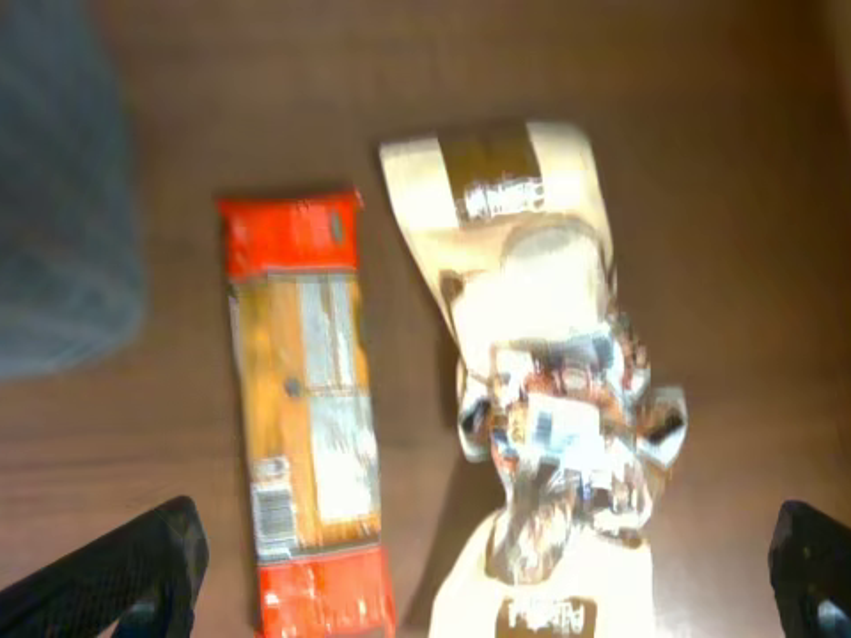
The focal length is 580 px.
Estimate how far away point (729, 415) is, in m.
0.456
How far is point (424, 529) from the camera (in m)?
0.402
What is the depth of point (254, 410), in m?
0.371
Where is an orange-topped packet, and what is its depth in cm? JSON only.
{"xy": [291, 236], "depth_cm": 38.7}
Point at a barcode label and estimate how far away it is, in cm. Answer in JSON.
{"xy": [272, 497], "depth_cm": 35.8}
